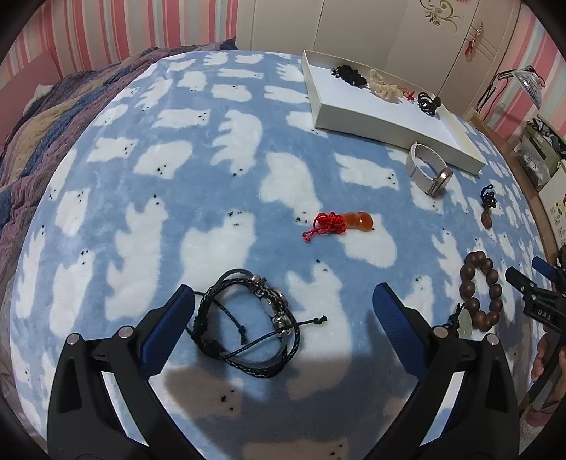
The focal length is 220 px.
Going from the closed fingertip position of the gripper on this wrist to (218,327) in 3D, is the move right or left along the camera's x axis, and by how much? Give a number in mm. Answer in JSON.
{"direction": "left", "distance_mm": 42}

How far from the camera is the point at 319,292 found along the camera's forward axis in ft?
0.492

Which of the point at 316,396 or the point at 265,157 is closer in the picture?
the point at 316,396

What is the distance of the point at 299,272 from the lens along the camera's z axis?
15.5cm

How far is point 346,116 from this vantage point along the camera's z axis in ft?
0.728

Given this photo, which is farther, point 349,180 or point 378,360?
point 349,180

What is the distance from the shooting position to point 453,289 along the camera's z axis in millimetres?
165

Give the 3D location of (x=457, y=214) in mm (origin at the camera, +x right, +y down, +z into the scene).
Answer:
(228, -16, 217)

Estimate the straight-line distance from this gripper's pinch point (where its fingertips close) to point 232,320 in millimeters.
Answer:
43

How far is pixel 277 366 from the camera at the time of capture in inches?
4.66

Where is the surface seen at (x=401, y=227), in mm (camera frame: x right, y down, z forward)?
(115, 1, 190)

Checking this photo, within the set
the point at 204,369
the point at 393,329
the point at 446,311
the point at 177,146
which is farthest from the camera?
the point at 177,146

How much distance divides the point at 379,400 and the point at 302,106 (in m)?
0.330

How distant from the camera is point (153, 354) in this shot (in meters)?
0.062

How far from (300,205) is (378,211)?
0.077 m

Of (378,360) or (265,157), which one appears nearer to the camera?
(378,360)

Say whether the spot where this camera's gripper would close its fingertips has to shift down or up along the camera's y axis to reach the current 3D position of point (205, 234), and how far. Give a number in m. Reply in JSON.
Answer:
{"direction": "up", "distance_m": 0.029}

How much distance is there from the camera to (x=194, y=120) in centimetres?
21.9

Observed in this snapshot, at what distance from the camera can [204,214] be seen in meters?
0.165

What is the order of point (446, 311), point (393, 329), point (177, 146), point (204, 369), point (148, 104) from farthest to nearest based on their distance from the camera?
1. point (148, 104)
2. point (177, 146)
3. point (446, 311)
4. point (204, 369)
5. point (393, 329)

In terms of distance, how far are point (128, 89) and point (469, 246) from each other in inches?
22.50

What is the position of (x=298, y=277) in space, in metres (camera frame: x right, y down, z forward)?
(0.011, 0.036, 0.153)

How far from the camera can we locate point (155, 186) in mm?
169

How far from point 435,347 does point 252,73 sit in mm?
396

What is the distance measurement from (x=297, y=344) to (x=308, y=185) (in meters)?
0.133

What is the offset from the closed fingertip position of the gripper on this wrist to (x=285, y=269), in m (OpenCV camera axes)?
(0.002, -0.004, 0.024)

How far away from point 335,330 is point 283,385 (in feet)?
0.173
